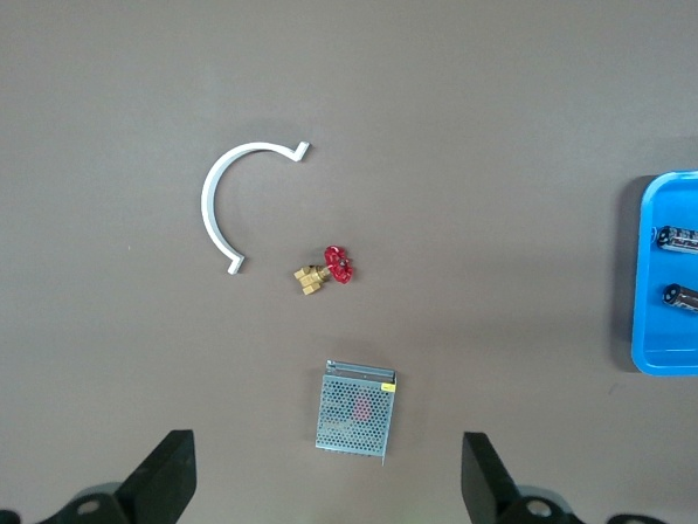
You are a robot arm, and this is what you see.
- For alignment with the red-handled brass valve seen at (312, 275), how should the TCP move across and up or down in its own frame?
- left: 0.049 m, up: 0.037 m
- Along the approach axis, how far is the red-handled brass valve seen at (312, 275) ahead of the jaws?
- 0.443 m
